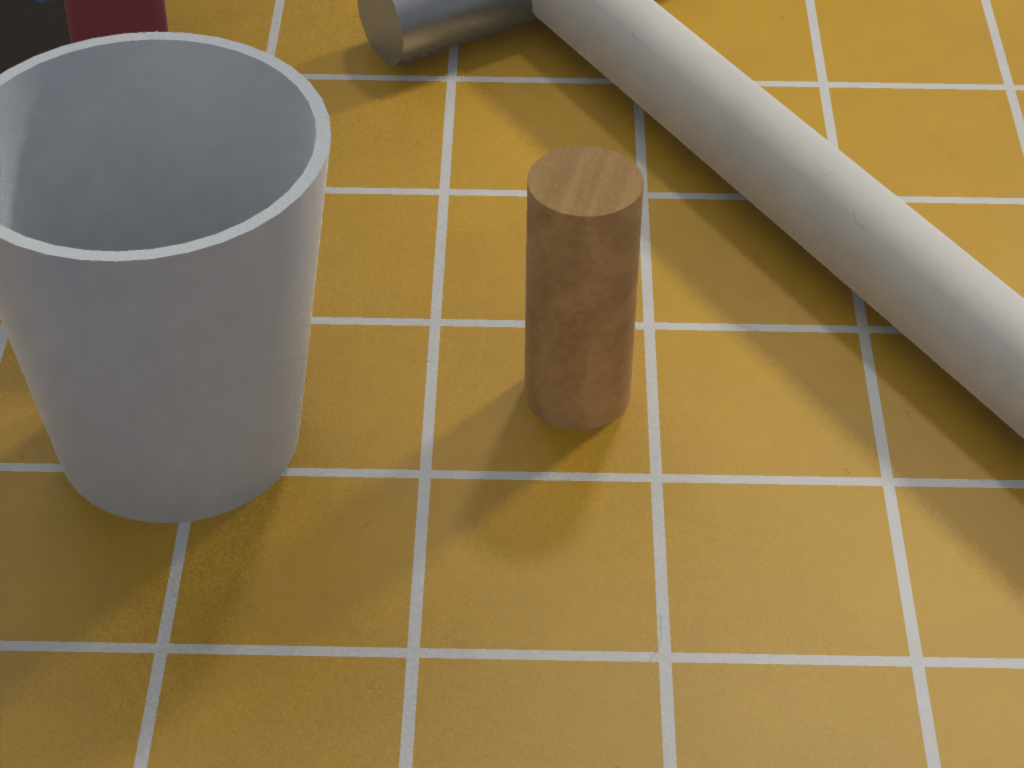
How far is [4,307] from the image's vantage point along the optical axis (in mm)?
425

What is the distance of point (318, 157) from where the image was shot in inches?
16.58

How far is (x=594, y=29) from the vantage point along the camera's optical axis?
0.576 metres

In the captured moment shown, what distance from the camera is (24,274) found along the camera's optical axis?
16.00 inches

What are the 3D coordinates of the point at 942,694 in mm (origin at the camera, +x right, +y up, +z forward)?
(89, -64, 429)

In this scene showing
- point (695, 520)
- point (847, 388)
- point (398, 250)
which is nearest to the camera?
point (695, 520)

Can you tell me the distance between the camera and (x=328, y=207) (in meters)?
0.547

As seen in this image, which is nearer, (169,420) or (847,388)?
(169,420)

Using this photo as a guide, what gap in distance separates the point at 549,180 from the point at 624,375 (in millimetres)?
55

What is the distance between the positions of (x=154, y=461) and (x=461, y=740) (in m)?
0.090

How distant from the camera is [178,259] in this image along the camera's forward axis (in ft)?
1.310

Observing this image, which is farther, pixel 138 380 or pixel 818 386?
pixel 818 386

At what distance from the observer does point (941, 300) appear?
19.16 inches

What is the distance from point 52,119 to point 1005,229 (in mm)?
246

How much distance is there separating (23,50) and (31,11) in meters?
0.013

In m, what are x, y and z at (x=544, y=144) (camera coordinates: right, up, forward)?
(0.009, 0.065, 0.568)

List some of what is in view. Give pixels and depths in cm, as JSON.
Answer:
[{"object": "cylinder", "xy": [581, 285], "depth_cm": 45.6}]

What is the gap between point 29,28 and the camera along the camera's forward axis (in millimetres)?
564
